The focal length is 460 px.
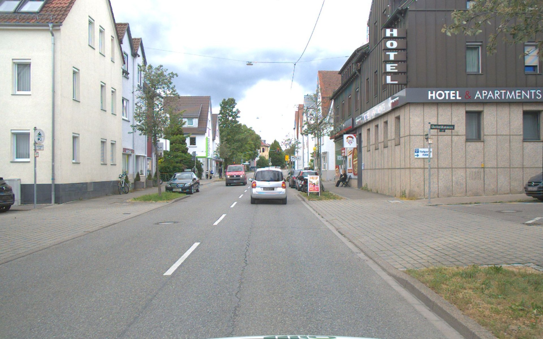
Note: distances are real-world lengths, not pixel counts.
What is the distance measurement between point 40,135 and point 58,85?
270cm

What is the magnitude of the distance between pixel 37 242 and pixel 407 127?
16.1 metres

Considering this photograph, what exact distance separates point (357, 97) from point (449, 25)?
1126 inches

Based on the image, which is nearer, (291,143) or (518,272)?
(518,272)

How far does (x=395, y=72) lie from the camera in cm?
2076

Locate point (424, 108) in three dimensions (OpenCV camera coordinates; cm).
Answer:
(670, -254, 2067)

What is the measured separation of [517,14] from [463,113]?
17.6m

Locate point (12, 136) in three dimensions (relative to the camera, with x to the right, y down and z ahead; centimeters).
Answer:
(-1174, -130, 2033)

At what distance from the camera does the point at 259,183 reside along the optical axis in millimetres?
19941

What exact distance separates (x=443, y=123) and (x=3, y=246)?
17138mm

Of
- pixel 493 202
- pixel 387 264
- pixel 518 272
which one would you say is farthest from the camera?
pixel 493 202

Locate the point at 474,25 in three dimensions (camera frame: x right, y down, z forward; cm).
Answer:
(213, -145, 491)

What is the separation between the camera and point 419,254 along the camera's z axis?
8.24 meters

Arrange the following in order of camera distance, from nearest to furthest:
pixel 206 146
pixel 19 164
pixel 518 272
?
1. pixel 518 272
2. pixel 19 164
3. pixel 206 146

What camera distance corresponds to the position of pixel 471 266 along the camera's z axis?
7.08 meters

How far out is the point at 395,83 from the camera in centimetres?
2078

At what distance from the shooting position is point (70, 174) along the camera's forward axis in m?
21.2

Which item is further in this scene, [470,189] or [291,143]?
[291,143]

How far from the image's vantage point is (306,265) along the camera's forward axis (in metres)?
7.55

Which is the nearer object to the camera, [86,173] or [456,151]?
[456,151]

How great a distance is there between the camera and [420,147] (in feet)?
67.8

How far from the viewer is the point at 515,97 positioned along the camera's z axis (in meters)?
20.5

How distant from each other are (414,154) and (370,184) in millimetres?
8058
